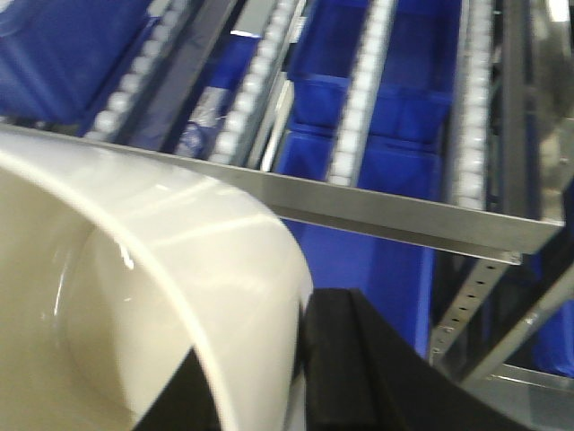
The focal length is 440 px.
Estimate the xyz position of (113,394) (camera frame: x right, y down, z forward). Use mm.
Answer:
(-66, 73, 168)

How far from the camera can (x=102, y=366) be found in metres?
0.170

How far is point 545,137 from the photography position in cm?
52.6

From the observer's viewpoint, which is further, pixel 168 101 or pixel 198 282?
pixel 168 101

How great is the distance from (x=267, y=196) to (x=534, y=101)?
0.356 m

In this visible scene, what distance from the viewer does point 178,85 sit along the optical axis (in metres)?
0.624

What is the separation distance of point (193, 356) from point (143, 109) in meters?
0.561

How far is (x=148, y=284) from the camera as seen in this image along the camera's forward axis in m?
0.176

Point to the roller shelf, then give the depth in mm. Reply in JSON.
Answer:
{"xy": [359, 126], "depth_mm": 572}

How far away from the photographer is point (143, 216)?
8.4 cm

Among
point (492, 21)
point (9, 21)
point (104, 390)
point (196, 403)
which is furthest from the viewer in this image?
point (492, 21)

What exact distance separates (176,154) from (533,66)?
0.486 meters

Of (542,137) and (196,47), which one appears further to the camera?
(196,47)

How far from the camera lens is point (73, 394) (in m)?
0.164

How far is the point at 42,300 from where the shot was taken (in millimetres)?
171

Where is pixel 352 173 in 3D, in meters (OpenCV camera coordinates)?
(0.076, -0.033, 0.532)

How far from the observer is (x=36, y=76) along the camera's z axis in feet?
1.760

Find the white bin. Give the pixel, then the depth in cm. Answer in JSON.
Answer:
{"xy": [135, 297], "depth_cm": 17.6}

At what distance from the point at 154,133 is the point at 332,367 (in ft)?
1.750
